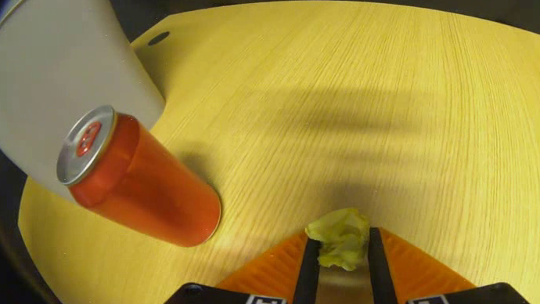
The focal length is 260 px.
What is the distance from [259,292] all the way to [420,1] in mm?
431

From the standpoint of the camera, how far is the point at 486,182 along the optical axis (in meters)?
0.126

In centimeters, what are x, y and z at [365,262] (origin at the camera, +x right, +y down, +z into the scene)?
(4.9, 7.3, 12.3)

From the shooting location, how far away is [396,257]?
100 millimetres

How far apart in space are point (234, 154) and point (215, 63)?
16.7 cm

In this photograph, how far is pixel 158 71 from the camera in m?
0.343

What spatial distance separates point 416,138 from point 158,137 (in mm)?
246

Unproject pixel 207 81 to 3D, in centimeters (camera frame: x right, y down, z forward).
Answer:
(-7.9, -9.2, 28.2)

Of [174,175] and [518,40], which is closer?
[174,175]

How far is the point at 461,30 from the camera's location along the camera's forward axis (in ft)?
0.718

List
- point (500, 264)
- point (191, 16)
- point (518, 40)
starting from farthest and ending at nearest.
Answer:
1. point (191, 16)
2. point (518, 40)
3. point (500, 264)

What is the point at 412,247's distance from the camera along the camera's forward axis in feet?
0.346

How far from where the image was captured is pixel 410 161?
0.512ft

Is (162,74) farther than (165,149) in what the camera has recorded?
Yes

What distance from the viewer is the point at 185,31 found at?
41.4 cm

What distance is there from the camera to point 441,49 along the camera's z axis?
20.9cm

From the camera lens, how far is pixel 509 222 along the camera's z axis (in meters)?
0.104

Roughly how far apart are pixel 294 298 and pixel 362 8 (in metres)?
0.399

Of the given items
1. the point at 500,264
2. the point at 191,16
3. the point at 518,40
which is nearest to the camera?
the point at 500,264

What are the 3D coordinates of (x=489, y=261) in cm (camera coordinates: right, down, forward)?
(13.0, 8.6, 9.8)

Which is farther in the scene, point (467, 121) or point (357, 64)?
point (357, 64)

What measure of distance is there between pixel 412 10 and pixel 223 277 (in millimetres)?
428

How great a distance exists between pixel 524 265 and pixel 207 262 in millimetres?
221
